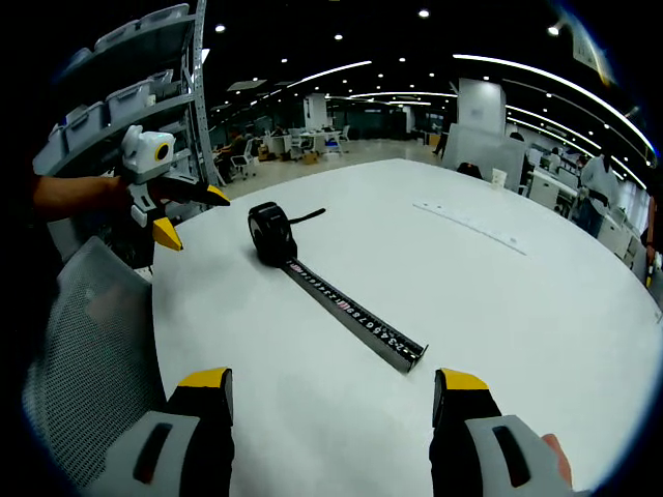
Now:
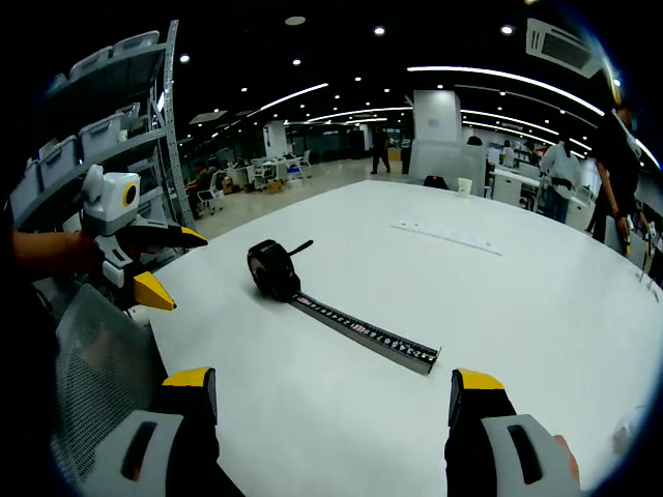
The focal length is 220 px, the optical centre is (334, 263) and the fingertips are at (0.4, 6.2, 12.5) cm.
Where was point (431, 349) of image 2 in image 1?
[417, 344]
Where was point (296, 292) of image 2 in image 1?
[291, 258]
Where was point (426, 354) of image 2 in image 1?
[409, 349]
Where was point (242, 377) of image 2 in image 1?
[218, 336]
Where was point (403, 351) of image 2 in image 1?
[384, 340]
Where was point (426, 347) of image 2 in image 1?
[411, 341]
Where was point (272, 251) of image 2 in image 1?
[269, 213]
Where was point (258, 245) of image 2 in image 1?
[258, 206]
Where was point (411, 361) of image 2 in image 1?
[391, 354]
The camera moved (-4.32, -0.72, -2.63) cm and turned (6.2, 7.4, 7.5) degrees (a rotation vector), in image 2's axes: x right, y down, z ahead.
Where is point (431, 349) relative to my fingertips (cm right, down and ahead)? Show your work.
Same point in image 1: (417, 344)
Lens distortion: too large to triangulate
Depth by eye ≈ 21.6 cm
Right of the camera ≈ 10.9 cm
Down from the camera ≈ 9.5 cm
From the fingertips = (right, down, depth) - fingertips = (10.9, 9.5, 21.6) - (0.4, 6.2, 12.5) = (10.5, 3.3, 9.1) cm
If I closed now, would that point be between the fingertips? no
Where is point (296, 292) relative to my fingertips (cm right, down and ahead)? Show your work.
Same point in image 1: (291, 258)
Lens distortion: small
With the camera's turn undone = (291, 258) rotated by (-6.2, -7.4, -7.5) degrees = (262, 290)
Shift in x = 262 - 296 = -34 px
Pixels from centre = 262 - 334 = -72 px
Depth = (focal length · move right - pixels from centre · move ahead) / shift = (220 · (-4.32) - (-72) · (-2.63)) / (-34) = (-950.4 - 189.36) / (-34) = -1139.76 / (-34) = 33.5 cm
Right of the camera = (x - centre x) · depth / focal length = (296 - 334) · 33.5 / 220 = -5.8 cm
Down from the camera = (y - centre y) · depth / focal length = (292 - 263) · 33.5 / 220 = 4.4 cm
From the fingertips = (right, down, depth) - fingertips = (-5.8, 4.4, 33.5) - (0.4, 6.2, 12.5) = (-6.2, -1.8, 21.0) cm
If I closed now, would that point be between the fingertips? no
